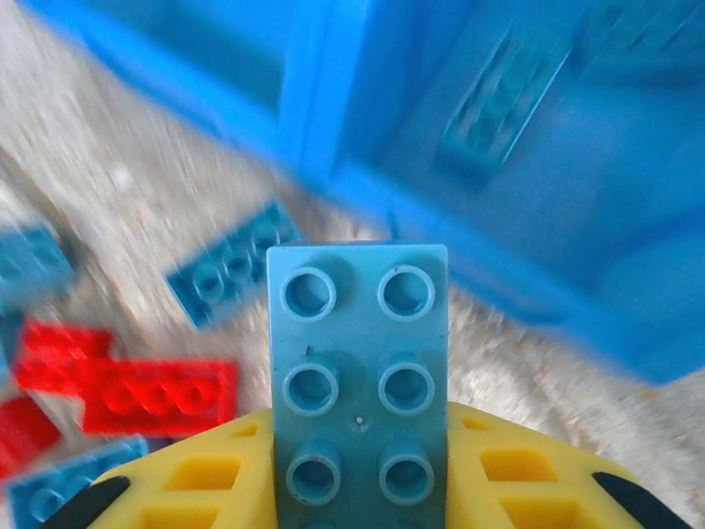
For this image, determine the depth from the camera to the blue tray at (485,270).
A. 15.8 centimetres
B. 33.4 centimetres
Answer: A. 15.8 centimetres
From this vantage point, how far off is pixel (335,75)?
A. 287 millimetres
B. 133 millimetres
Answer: B. 133 millimetres
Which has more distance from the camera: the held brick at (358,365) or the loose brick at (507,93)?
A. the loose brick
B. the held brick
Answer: A. the loose brick
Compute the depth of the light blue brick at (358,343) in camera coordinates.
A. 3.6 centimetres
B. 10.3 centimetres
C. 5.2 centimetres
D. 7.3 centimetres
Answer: D. 7.3 centimetres
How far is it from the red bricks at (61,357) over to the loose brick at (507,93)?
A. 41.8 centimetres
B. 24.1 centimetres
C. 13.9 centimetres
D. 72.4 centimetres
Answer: B. 24.1 centimetres
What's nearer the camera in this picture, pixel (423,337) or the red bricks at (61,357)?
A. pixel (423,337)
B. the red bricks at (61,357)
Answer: A. pixel (423,337)
